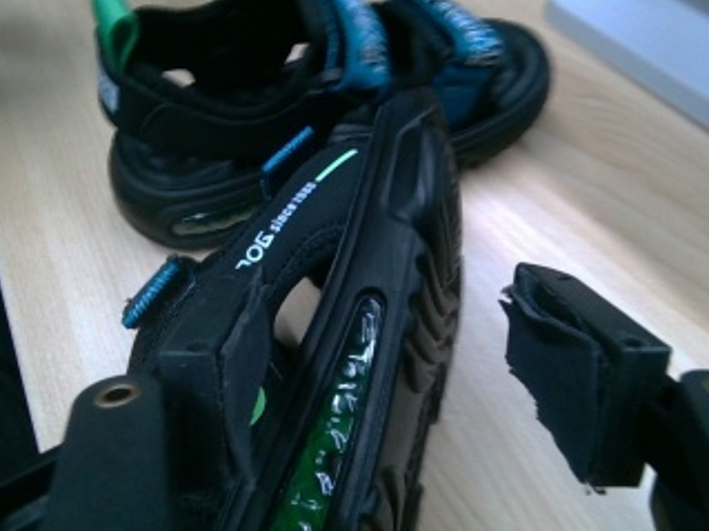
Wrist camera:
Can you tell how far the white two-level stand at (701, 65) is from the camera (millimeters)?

237

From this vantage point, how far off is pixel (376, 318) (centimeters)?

10

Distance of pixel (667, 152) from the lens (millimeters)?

222

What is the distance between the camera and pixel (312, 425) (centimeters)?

9

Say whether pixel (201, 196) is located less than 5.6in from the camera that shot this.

no

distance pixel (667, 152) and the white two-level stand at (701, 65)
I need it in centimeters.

5

